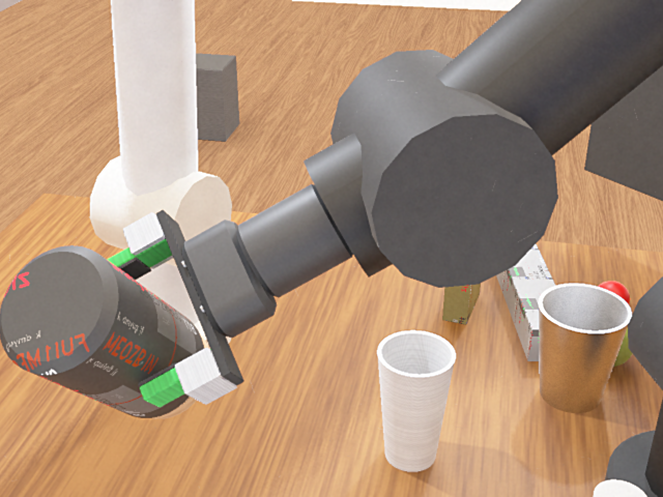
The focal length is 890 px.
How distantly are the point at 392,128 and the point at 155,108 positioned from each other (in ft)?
1.249

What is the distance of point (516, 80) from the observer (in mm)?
499

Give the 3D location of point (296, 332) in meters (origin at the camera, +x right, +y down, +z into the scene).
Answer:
(-0.038, 0.093, 0.988)

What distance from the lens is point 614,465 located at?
2.491ft

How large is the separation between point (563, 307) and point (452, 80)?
1.423ft

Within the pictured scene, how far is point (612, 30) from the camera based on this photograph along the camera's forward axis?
0.488 meters

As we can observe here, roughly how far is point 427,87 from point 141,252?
21.0 cm

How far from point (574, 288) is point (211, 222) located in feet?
1.194

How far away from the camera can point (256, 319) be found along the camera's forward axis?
54.4cm

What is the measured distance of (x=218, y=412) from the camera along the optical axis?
870mm

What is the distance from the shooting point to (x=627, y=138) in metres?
1.112

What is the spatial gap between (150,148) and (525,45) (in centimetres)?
43.6

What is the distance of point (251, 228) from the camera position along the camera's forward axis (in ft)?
1.777

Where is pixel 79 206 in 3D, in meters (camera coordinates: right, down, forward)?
(-0.357, -0.059, 1.258)

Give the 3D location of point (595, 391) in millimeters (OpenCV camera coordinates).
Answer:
(251, 137, 858)

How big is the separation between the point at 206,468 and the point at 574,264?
1.809 ft

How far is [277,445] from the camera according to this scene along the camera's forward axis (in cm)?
82.9

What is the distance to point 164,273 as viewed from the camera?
897 mm
